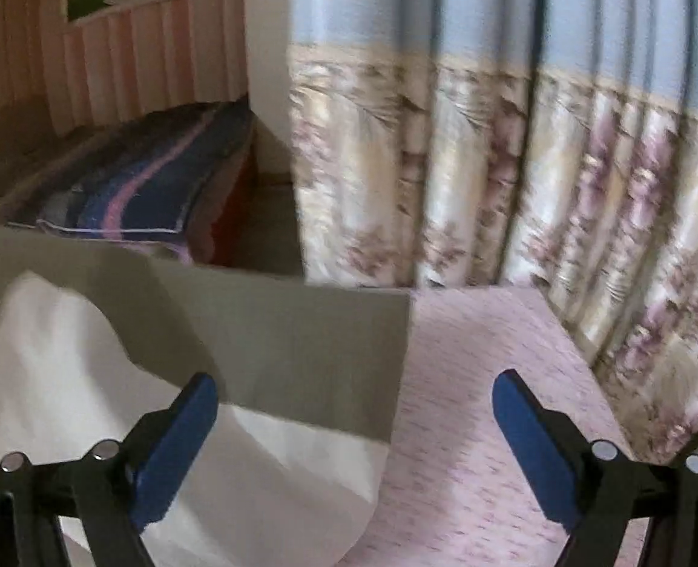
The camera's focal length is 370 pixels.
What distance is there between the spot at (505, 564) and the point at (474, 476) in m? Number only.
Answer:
0.070
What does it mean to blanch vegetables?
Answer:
Boil briefly, then chill in ice water
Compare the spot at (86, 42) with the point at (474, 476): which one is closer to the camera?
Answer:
point at (474, 476)
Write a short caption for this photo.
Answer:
An open gripper with blue pads reaches over a pink patterned surface and a white cloth in a curtained room.
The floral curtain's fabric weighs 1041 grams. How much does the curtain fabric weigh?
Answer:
1041 grams
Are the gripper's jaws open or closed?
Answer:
The gripper's jaws are open.
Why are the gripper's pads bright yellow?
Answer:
The gripper's pads are actually blue, not yellow.
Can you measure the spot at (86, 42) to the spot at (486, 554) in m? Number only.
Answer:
3.770
